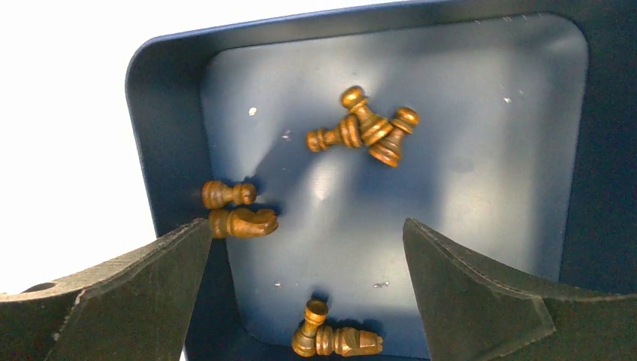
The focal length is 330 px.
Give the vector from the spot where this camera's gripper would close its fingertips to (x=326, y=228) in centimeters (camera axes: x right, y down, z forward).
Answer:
(1.0, 0.6, 3.6)

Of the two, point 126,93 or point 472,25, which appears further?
point 472,25

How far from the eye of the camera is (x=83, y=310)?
0.068m

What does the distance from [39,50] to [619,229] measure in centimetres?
30.4

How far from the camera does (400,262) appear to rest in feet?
0.596

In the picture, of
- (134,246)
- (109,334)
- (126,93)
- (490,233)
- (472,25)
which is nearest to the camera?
(109,334)

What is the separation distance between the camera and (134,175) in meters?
0.203

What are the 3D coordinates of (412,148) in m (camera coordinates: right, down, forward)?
(0.045, -0.018, 0.163)

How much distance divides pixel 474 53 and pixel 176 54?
131 millimetres

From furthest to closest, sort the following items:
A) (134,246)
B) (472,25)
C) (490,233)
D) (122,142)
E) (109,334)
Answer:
(134,246) → (122,142) → (490,233) → (472,25) → (109,334)

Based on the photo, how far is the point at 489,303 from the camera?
0.240ft

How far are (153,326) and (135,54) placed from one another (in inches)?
3.65

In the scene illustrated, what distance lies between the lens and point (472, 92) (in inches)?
5.93

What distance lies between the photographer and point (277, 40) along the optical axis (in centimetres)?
15.2

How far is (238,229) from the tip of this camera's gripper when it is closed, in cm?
4.5

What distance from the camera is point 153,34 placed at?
0.574 feet

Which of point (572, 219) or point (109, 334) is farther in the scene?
point (572, 219)

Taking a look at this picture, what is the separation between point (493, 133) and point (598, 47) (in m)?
0.050

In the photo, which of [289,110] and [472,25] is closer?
[472,25]

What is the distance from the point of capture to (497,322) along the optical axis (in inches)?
2.75

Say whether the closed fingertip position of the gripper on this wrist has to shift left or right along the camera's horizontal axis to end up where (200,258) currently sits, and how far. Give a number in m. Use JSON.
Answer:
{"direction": "left", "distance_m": 0.043}

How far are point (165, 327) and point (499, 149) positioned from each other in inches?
6.23

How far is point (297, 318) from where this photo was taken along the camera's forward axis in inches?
8.09

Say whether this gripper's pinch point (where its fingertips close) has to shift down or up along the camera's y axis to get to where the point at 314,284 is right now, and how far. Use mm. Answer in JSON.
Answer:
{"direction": "down", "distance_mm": 42}

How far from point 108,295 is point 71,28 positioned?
18.2cm

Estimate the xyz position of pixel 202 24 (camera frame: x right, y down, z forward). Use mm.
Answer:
(-62, -83, 168)

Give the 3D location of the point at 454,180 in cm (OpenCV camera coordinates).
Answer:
(6.7, -0.2, 16.4)
